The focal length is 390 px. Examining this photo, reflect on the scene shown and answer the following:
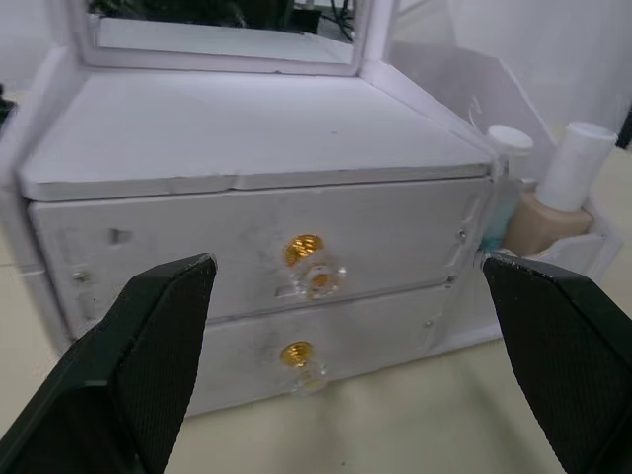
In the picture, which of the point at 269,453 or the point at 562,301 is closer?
the point at 562,301

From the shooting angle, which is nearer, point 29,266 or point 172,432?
point 172,432

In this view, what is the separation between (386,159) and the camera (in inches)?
5.35

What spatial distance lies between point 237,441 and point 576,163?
21.8 centimetres

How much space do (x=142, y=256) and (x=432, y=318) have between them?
0.440 feet

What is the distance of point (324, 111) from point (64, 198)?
111 mm

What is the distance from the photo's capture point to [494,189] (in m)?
0.154

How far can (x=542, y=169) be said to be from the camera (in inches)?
9.64

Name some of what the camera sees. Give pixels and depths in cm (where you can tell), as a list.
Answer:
- white-capped bottle [507,149]
- beige bottle [552,202]: 21.8 cm
- organizer [248,149]: 12.7 cm
- mirror [212,30]

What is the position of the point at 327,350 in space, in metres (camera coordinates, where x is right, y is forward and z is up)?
(0.006, 0.173, -0.051)

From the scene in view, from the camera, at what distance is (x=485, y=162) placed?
0.146m

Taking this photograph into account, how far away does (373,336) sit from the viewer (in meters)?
0.179

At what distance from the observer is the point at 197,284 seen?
0.284 ft

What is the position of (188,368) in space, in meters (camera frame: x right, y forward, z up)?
(-0.026, 0.079, -0.027)

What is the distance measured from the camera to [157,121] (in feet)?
0.471

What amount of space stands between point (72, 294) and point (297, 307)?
0.248 feet

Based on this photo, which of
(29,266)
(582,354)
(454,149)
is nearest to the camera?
(582,354)

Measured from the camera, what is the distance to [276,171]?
11.9 cm
